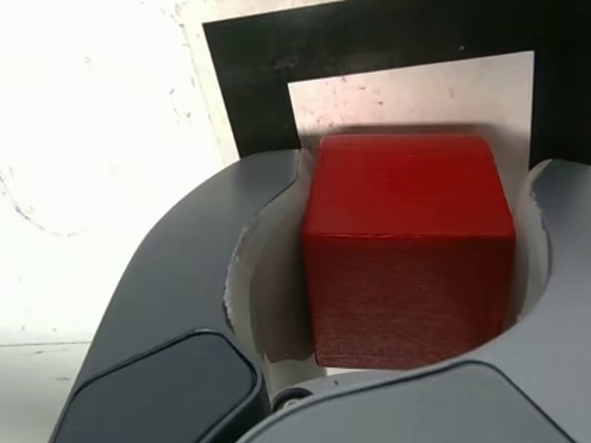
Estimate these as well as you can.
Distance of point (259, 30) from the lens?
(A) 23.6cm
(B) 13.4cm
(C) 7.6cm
B
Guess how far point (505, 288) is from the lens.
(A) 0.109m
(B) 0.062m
A
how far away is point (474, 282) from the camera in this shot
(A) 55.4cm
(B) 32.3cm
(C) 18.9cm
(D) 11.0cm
D
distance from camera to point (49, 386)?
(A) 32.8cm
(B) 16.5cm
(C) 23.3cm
C
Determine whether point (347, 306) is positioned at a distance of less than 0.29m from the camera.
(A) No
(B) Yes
B
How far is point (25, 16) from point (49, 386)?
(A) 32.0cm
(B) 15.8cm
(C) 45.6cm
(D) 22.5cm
B
